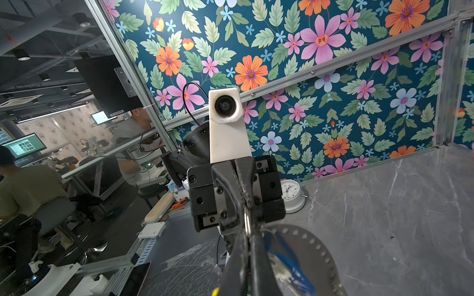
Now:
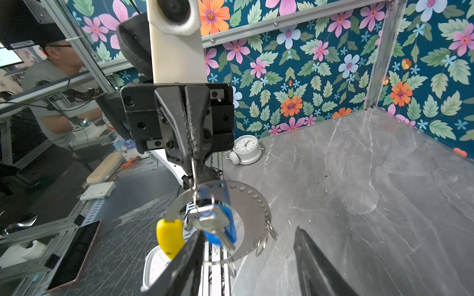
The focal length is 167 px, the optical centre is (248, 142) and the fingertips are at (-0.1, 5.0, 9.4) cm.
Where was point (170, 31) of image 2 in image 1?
[223, 122]
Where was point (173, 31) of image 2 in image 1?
[225, 121]
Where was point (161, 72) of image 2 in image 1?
[216, 153]
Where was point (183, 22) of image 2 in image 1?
[231, 114]
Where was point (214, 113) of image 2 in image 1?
[261, 181]
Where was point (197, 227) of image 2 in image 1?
out of view
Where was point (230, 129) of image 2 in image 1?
[278, 196]
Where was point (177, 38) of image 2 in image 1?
[228, 125]
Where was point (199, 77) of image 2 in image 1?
[245, 152]
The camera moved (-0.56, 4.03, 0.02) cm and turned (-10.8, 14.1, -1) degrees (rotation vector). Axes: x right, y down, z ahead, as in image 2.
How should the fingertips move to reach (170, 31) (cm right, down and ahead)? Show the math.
Same point in image 1: (223, 122)
Lens distortion: small, but non-square pixels can throw off triangulation
Estimated depth ≈ 12.4 cm
Right of the camera ≈ -5.8 cm
Down from the camera ≈ -7.8 cm
Offset = (right, down, depth) - fingertips = (-5.8, -7.8, 12.4) - (-0.1, 5.0, 9.4) = (-5.7, -12.8, 3.0) cm
If I closed now, would that point be between the fingertips? no
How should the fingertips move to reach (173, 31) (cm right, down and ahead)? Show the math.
Same point in image 1: (225, 121)
Lens distortion: small, but non-square pixels can throw off triangulation
Estimated depth ≈ 12.5 cm
Right of the camera ≈ -5.7 cm
Down from the camera ≈ -7.8 cm
Offset = (right, down, depth) - fingertips = (-5.7, -7.8, 12.5) - (-0.1, 5.0, 9.4) = (-5.6, -12.8, 3.1) cm
If I closed now, would that point be between the fingertips? no
